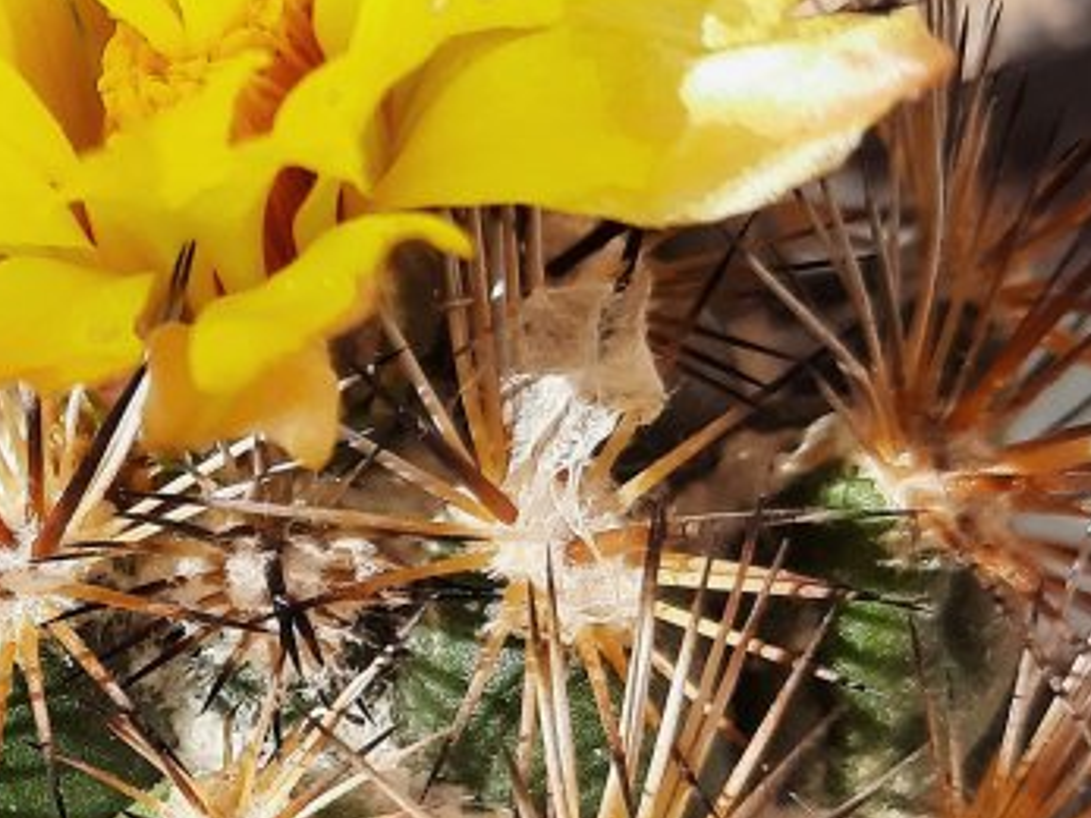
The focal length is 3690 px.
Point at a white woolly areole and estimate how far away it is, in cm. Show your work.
Position in the image: (576, 445)
Edges: (564, 624), (589, 281)
Apparent span = √((589 - 564)² + (624 - 281)²) = 344 px
Physical span ≈ 1.2 cm
Depth = focal length · physical span / apparent span = 3690 · 1.2 / 344 = 12.9 cm
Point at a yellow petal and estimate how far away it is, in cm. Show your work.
Position in the image: (649, 114)
Edges: (397, 152), (944, 70)
Apparent span = √((944 - 397)² + (152 - 70)²) = 553 px
Physical span ≈ 1.7 cm
Depth = focal length · physical span / apparent span = 3690 · 1.7 / 553 = 11.3 cm
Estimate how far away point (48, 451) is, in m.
0.129
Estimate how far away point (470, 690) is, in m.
0.126
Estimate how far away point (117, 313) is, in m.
0.111
